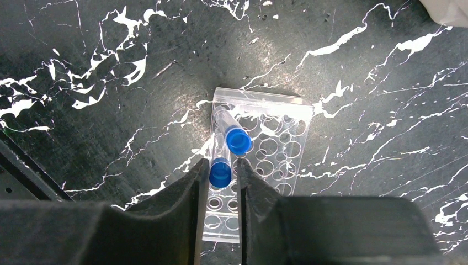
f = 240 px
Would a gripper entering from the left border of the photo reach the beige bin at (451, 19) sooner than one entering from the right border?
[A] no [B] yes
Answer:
A
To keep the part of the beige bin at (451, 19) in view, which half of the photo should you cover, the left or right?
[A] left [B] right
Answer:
A
